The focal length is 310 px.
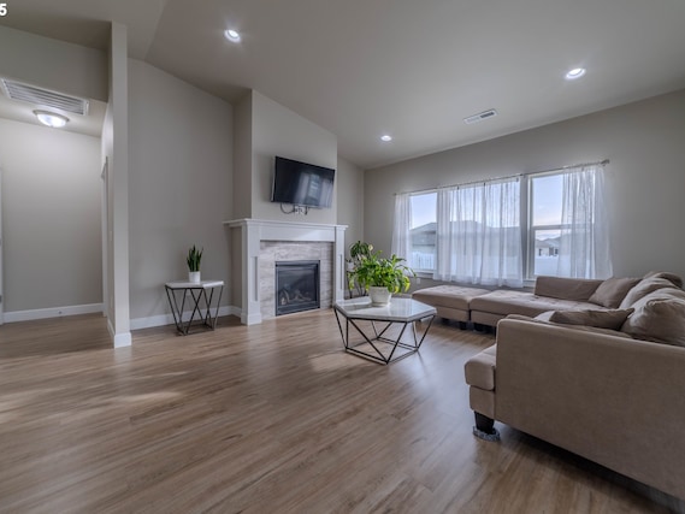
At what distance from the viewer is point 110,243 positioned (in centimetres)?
365

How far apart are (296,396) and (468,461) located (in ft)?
3.96

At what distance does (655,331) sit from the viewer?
1457 mm

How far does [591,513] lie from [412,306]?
81.4 inches

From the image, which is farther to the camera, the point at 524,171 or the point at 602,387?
the point at 524,171

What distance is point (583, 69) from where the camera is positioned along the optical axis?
11.1 ft

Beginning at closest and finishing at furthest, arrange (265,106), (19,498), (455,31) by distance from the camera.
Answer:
1. (19,498)
2. (455,31)
3. (265,106)

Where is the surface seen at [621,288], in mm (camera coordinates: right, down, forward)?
(3146, 354, 3548)

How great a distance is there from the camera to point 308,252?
522 centimetres

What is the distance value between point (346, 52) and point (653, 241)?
427cm

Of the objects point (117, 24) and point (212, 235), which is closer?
point (117, 24)

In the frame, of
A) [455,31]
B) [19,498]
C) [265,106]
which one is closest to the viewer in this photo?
[19,498]

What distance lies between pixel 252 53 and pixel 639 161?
16.1ft

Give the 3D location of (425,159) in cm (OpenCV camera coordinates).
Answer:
(159, -188, 599)

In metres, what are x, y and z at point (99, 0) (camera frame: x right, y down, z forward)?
(-2.36, -2.48, 2.95)

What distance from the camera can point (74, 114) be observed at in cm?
400

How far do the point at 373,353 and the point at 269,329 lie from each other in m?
1.60

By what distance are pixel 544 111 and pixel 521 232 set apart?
1.69 meters

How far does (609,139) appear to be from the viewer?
13.4 feet

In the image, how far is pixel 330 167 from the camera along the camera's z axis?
17.9 ft

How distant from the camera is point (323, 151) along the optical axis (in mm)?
5378

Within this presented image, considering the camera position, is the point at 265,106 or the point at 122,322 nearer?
the point at 122,322

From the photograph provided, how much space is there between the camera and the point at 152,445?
1712 mm
